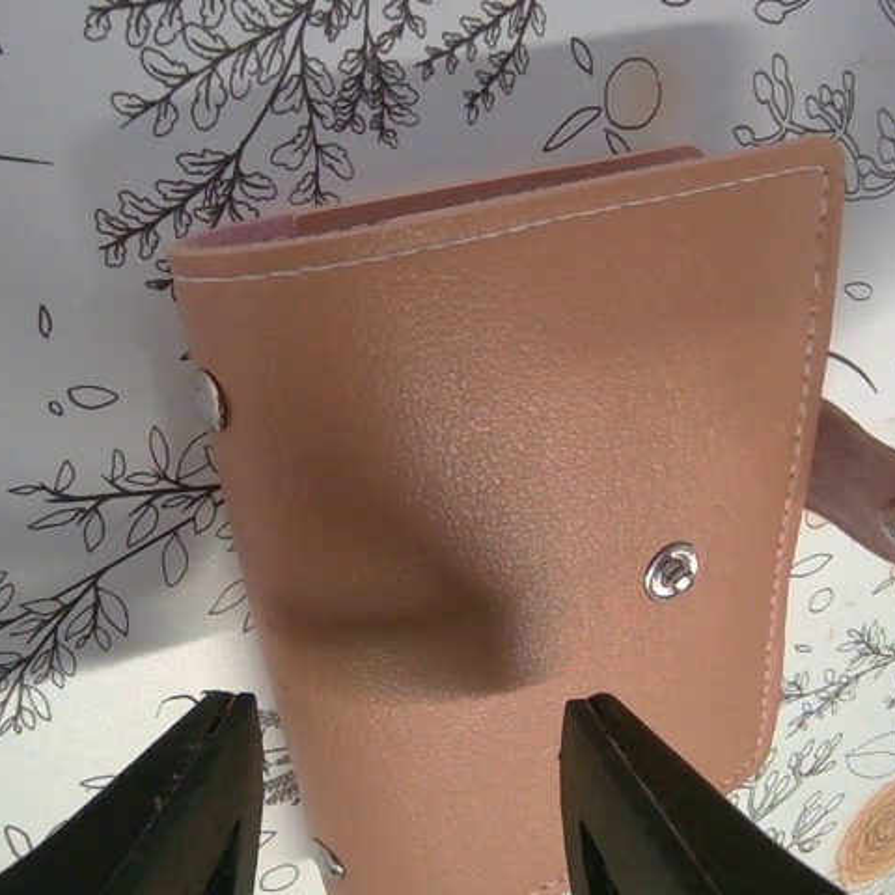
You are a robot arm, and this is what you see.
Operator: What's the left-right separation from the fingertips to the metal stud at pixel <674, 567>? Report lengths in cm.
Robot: 3.5 to the right
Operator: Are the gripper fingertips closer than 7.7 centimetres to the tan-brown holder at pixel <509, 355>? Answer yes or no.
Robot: Yes
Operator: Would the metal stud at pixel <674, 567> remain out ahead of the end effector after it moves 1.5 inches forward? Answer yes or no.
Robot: No
